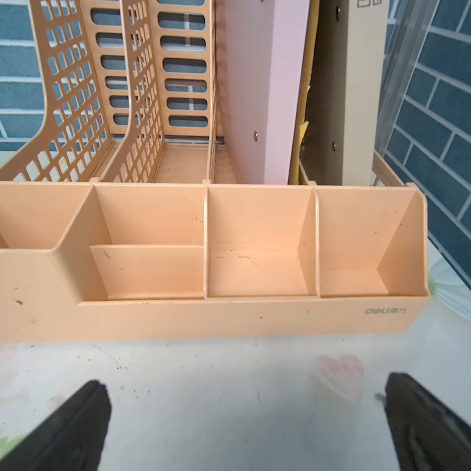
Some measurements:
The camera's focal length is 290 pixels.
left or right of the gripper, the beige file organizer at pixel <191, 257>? Left
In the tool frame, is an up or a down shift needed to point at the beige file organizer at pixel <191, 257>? Down
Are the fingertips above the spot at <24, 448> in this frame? Yes
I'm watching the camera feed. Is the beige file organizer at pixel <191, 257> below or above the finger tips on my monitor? Above
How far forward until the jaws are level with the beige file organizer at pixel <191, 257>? Approximately 12.2 cm
